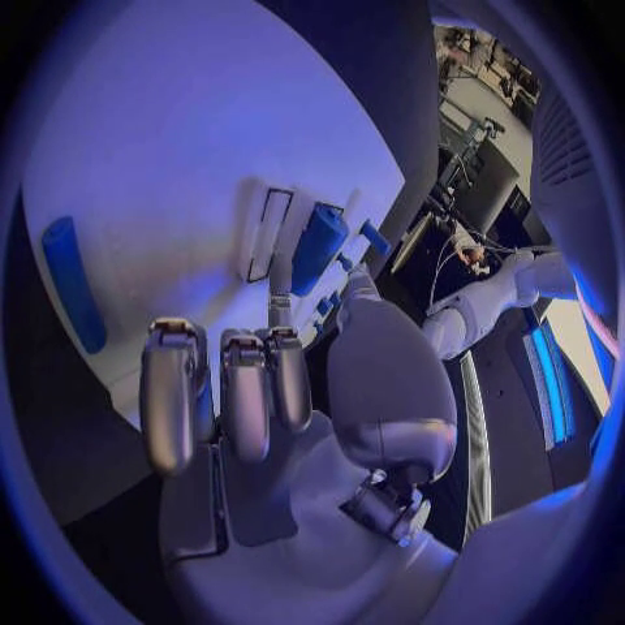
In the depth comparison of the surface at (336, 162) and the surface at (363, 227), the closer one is the surface at (336, 162).
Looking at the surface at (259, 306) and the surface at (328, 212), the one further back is the surface at (259, 306).
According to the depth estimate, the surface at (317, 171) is 0.111 metres from the camera.
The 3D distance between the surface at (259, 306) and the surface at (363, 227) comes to 0.153 metres.
